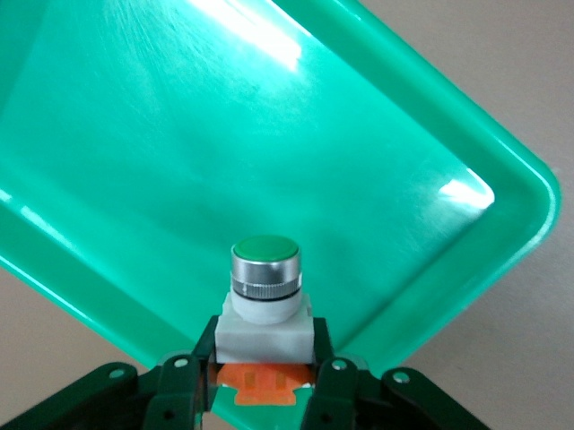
<question>distance from camera to the white-bodied button?</question>
<answer>12.8 centimetres</answer>
<question>What is the true length of the orange block, not its size in pixels?</question>
<answer>3.5 centimetres</answer>
<question>Give me the depth of the orange block.</question>
<answer>13.1 centimetres</answer>
